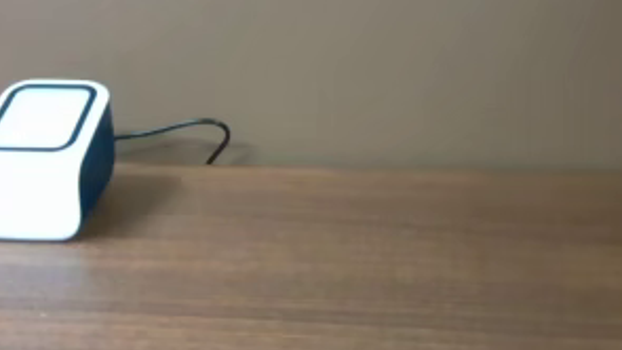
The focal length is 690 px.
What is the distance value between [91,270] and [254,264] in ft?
0.362

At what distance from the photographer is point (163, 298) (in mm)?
443

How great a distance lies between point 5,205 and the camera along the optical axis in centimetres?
49.8

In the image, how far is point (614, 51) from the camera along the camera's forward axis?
0.582 metres

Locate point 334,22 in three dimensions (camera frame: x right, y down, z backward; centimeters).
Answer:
(2.1, -13.1, -59.1)

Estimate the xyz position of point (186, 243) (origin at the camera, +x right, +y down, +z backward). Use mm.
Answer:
(-90, 50, -504)

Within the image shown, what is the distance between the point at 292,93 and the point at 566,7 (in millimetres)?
247

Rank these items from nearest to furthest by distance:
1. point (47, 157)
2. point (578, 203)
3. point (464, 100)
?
point (47, 157), point (578, 203), point (464, 100)

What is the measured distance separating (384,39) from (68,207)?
0.292 metres

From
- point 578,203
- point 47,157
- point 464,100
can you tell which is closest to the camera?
point 47,157

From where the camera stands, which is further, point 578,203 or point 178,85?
point 178,85

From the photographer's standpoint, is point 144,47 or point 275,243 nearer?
point 275,243

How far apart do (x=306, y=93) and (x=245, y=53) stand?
64 millimetres

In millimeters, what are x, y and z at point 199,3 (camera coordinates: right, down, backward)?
(-94, -147, -594)

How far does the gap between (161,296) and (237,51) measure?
0.250 metres

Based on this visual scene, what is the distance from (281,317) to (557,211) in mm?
255

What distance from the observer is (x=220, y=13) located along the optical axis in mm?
596

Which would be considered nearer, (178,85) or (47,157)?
(47,157)

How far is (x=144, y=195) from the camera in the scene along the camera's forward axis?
22.74 inches

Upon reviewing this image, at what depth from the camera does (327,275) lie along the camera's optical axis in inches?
18.26

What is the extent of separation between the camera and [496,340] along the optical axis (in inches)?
15.65

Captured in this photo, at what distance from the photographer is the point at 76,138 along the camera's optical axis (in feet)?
1.679

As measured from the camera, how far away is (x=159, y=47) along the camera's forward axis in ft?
2.008
